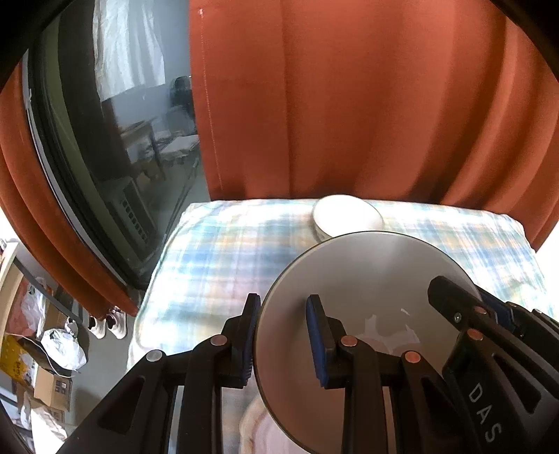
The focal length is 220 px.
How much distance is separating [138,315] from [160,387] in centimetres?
31.9

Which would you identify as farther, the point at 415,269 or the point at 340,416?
the point at 415,269

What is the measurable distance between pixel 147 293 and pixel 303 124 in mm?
411

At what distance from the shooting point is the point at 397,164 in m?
0.415

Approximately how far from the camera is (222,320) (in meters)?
0.294

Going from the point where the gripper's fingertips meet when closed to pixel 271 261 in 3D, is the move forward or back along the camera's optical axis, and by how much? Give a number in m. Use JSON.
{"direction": "forward", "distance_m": 0.239}

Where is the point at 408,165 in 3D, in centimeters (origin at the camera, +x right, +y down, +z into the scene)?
(29.4, -18.5, 41.4)

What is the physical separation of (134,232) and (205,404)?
156.3cm

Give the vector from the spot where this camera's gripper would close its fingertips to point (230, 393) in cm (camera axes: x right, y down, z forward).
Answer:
(-6.5, 15.8, 9.4)

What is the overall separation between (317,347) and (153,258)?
148.7cm

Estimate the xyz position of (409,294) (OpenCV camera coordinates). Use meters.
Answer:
(0.085, 0.033, 0.123)

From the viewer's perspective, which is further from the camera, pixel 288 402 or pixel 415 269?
pixel 415 269

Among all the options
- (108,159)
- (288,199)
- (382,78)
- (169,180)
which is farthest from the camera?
(169,180)

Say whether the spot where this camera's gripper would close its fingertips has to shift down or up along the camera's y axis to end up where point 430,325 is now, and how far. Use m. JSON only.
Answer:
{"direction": "down", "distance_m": 0.018}

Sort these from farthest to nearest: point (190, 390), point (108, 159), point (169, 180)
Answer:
point (169, 180), point (108, 159), point (190, 390)

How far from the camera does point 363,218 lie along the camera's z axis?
0.373 metres

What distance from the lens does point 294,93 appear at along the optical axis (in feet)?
0.971

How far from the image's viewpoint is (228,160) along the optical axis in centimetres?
43.1

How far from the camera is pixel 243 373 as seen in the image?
2.63 inches

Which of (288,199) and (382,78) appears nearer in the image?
(382,78)

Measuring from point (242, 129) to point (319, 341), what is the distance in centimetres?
39.3

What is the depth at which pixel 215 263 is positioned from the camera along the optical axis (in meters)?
0.366

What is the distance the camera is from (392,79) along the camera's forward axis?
10.19 inches

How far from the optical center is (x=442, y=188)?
0.449m

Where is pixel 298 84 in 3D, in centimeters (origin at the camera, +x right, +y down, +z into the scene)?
(2.7, -26.3, 28.2)

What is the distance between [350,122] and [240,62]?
22.7 cm

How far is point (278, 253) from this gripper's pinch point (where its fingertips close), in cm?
25.1
